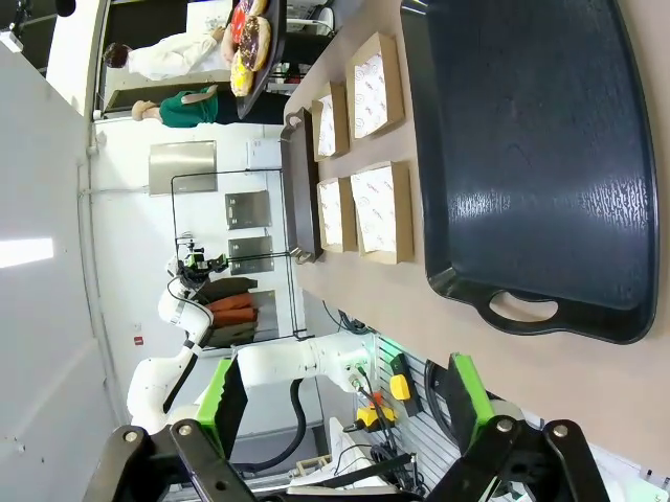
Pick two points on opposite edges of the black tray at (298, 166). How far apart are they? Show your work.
Actual span ≈ 39.3 cm
Opposite edges: (296, 113), (306, 261)
Apparent span = sqrt((306 - 296)^2 + (261 - 113)^2) = 148 px
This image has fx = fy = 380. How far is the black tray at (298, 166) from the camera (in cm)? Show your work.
Depth = focal length * actual span / apparent span = 380 * 39.3 / 148 = 100.9 cm
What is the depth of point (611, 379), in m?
0.24
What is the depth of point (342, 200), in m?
0.71
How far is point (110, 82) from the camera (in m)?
3.55
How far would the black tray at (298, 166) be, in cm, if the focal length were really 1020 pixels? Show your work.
Depth = focal length * actual span / apparent span = 1020 * 39.3 / 148 = 270.9 cm
